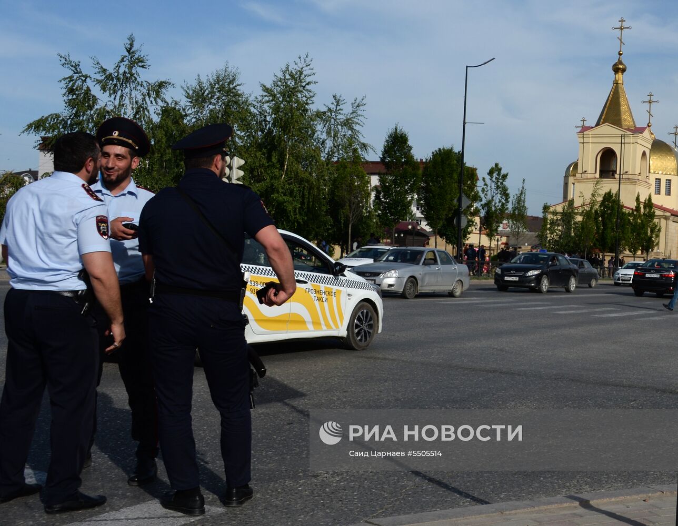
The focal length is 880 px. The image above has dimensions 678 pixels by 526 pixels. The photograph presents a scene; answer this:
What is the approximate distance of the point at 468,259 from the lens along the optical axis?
150 feet

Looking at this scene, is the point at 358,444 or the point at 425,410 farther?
the point at 425,410

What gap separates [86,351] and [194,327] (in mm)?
574

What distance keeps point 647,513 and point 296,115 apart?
125ft

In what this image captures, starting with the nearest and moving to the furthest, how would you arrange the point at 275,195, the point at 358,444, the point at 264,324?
the point at 358,444
the point at 264,324
the point at 275,195

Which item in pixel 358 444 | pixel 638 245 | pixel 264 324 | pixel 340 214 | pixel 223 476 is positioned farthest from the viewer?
pixel 638 245

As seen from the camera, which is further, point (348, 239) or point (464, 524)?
point (348, 239)

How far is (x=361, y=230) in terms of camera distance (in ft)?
196

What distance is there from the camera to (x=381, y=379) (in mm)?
8859

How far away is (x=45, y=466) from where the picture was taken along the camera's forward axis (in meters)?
5.18

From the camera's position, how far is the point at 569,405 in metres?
7.73

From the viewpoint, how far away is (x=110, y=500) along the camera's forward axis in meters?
4.54

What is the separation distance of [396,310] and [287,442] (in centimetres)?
1267

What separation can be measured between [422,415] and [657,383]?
3.65 m

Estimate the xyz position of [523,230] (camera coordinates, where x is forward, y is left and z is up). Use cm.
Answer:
(6612, -1393, 248)

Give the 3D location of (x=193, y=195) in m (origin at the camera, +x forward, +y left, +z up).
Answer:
(4.17, 0.69, 0.32)

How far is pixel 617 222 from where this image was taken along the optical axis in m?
65.5

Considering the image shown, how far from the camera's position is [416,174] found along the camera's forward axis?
199 ft

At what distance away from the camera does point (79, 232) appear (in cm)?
421

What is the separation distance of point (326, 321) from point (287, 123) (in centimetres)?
3195

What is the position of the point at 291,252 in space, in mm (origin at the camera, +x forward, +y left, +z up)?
(9953, 535, 117)

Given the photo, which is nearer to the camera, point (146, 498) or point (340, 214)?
point (146, 498)

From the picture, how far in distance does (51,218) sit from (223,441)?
4.48 ft
